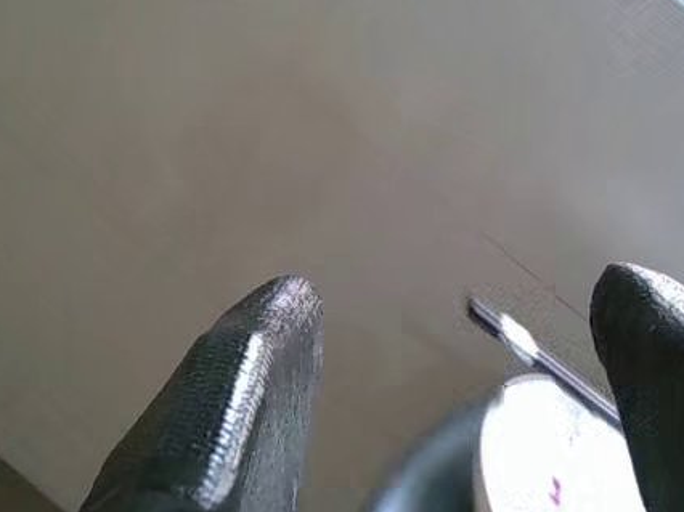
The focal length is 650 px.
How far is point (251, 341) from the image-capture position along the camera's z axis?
7.6 centimetres

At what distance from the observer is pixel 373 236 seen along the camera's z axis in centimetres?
60.6

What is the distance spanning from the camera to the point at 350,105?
1.870ft

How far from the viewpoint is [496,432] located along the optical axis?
28.8cm

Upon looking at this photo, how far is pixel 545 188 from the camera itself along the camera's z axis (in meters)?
0.527

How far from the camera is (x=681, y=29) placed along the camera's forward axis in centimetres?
44.9

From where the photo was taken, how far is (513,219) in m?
0.548

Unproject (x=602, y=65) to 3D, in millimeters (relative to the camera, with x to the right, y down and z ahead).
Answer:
(198, -145, 477)

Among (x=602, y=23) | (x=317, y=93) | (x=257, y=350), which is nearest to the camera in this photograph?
(x=257, y=350)

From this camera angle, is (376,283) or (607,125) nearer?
(607,125)

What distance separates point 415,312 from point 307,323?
528 mm

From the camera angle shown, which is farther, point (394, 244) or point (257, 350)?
point (394, 244)

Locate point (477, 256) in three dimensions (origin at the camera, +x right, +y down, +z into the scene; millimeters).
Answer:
(121, 0, 572)

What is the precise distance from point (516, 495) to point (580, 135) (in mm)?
319

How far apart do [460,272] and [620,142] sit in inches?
7.00

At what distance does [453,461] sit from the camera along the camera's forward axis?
0.311m

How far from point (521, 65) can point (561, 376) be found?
28.0 centimetres

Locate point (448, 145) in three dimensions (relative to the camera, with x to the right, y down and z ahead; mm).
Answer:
(91, -94, 548)

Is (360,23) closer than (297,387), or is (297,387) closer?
(297,387)

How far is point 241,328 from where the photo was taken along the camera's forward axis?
0.257ft

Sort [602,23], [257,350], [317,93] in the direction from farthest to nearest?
1. [317,93]
2. [602,23]
3. [257,350]

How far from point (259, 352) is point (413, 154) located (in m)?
0.504

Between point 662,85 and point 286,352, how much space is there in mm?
479
